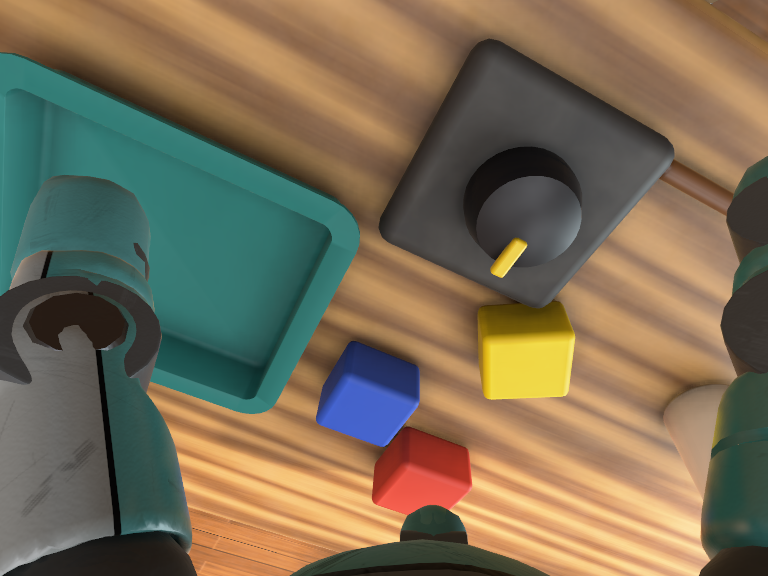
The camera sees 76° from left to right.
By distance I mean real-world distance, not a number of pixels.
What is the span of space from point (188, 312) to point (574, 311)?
40.4 cm

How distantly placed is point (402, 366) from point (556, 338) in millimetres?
167

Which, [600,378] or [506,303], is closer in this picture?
[506,303]

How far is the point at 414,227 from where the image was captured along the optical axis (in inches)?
16.43

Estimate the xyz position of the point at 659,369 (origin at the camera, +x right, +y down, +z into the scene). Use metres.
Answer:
(0.301, 0.089, 0.539)

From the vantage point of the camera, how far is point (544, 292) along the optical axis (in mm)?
448

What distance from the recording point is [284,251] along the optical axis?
0.476m

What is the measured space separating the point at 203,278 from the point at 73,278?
0.443m

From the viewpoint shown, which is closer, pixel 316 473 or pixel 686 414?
pixel 686 414

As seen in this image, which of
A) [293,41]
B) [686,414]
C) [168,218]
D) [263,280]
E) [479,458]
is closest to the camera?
[293,41]

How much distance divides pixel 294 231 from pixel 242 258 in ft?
0.208

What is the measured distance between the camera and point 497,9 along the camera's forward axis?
35.2 cm

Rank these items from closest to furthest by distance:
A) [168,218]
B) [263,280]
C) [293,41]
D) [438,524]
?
1. [438,524]
2. [293,41]
3. [168,218]
4. [263,280]

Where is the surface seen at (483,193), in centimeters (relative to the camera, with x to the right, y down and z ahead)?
(7.3, -6.9, 36.2)

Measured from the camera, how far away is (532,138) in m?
0.369

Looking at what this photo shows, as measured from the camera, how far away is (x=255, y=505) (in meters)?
0.742

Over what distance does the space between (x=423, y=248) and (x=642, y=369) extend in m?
0.300

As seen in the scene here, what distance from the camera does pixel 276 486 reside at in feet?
2.331

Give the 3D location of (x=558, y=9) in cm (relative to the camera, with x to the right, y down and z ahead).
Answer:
(12.4, -19.8, 35.0)

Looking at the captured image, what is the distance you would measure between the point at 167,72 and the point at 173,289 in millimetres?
215

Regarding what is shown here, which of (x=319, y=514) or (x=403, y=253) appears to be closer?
(x=403, y=253)

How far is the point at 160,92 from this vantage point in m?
0.400

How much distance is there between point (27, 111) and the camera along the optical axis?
0.385 m
